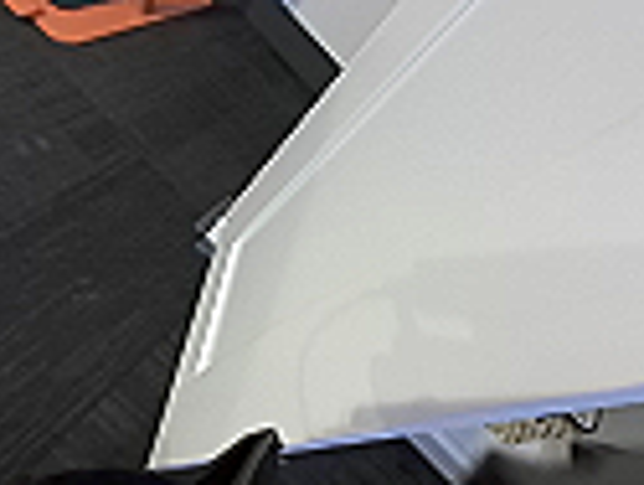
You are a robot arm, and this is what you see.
> The point at (90, 85) and the broad white door panel at pixel (512, 219): which of them is farther from the lens?
The point at (90, 85).
> What distance separates the point at (110, 49) from the camera?
0.861 meters.
> What's the length of the vector from the broad white door panel at pixel (512, 219) to the point at (90, 85)?
0.801 meters.
> Between the point at (481, 214) and the point at (301, 415), which is further from where the shot was taken?
The point at (301, 415).
> how far the point at (110, 49) from the point at (301, 415)
0.805 meters.
